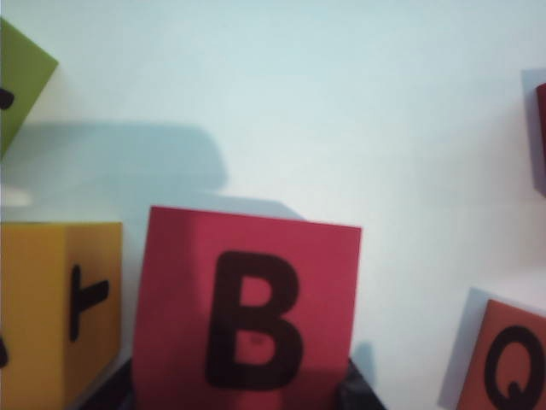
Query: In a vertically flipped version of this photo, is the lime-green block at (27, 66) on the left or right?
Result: Left
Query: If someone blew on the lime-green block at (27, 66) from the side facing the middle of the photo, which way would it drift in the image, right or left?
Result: Left
